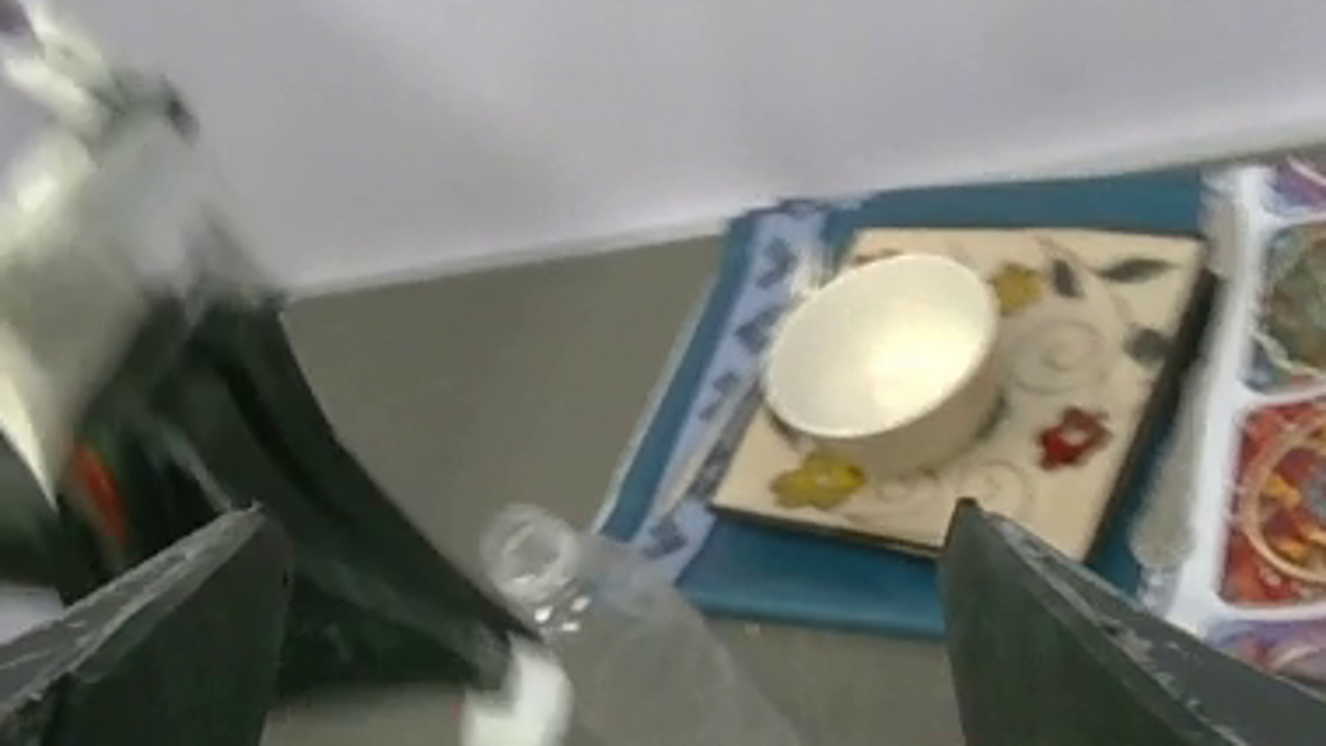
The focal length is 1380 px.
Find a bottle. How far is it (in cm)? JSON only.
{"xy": [666, 698], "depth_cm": 52.6}
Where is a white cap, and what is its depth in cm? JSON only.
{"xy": [519, 723], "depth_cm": 33.8}
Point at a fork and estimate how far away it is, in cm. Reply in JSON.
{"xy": [729, 429], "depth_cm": 77.6}
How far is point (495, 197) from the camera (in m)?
1.015
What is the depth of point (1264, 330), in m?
0.651
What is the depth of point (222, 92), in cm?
101.8
